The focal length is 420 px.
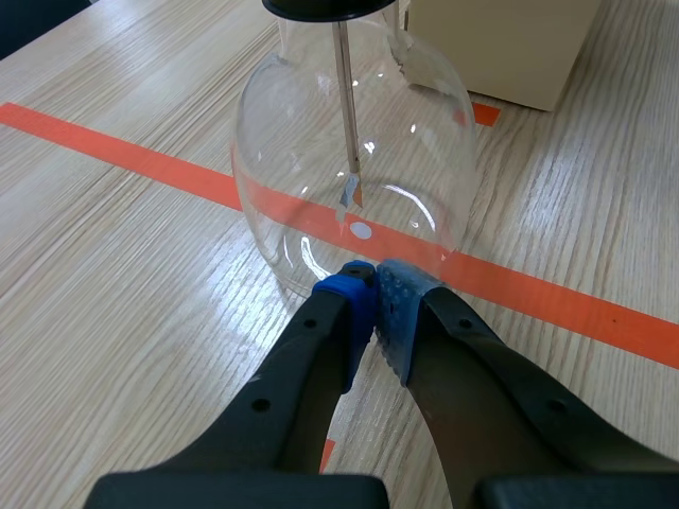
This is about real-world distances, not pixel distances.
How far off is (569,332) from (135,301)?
0.627 feet

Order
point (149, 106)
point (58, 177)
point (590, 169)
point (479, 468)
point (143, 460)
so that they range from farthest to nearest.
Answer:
point (149, 106) → point (58, 177) → point (590, 169) → point (143, 460) → point (479, 468)

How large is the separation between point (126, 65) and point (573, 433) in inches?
14.32

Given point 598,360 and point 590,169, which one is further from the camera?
point 590,169

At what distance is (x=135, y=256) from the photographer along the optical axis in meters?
0.208

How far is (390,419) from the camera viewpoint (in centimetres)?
15.6

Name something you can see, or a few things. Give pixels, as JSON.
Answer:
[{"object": "thin rod", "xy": [345, 106]}]

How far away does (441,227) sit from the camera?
194 mm

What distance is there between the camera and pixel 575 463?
66 mm

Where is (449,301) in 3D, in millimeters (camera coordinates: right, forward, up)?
(30, 119, -11)

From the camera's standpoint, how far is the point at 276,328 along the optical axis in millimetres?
180

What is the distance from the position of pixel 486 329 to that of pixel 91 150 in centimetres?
26.1

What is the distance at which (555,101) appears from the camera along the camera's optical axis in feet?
0.783

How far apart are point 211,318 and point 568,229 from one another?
0.565 feet

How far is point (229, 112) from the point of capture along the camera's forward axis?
0.881 ft

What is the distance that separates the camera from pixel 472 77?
250 millimetres

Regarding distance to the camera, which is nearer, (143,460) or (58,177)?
(143,460)

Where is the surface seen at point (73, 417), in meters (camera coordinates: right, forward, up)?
(-0.108, 0.165, -0.062)
